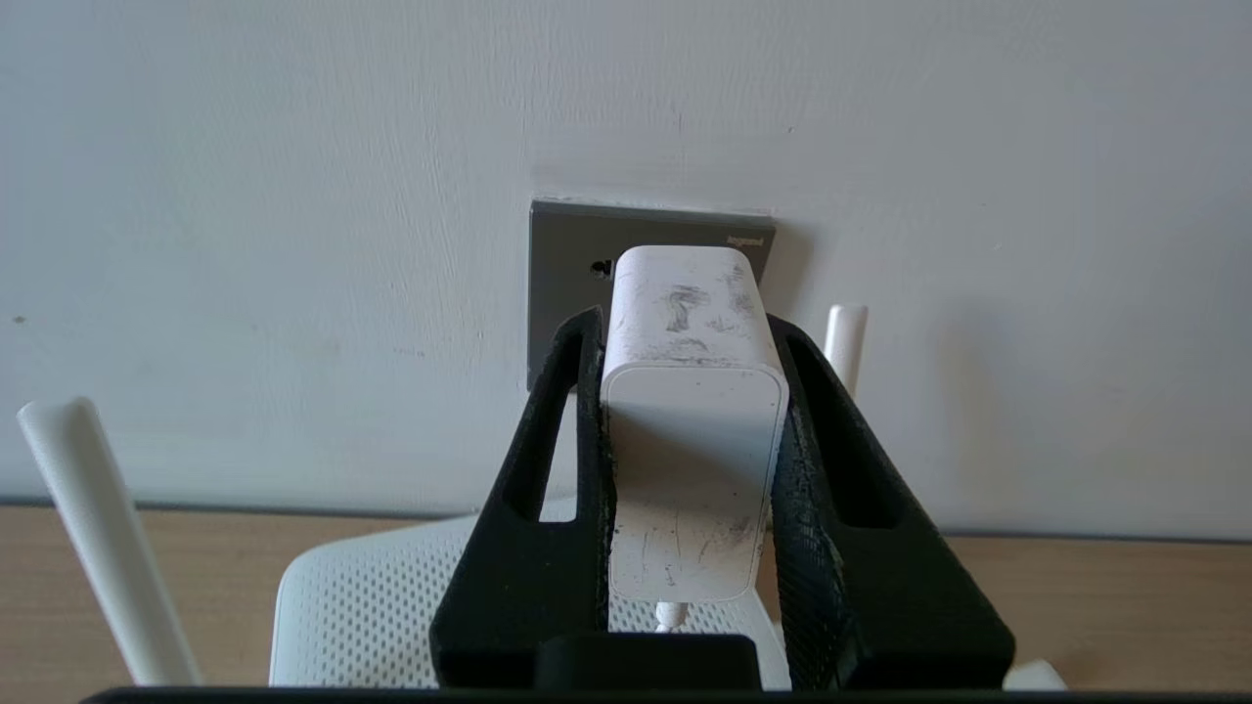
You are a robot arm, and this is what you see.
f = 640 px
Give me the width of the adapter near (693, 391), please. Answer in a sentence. The adapter near (693, 391) measures 2.7 centimeters across.
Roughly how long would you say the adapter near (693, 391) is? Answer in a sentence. In real life, the adapter near (693, 391) is about 6.7 centimeters long.
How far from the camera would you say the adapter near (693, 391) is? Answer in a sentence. Measured from the camera, the adapter near (693, 391) is 9.5 centimeters away.
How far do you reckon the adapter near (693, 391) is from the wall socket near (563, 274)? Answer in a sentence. The vector from the adapter near (693, 391) to the wall socket near (563, 274) has a length of 15.3 centimeters.
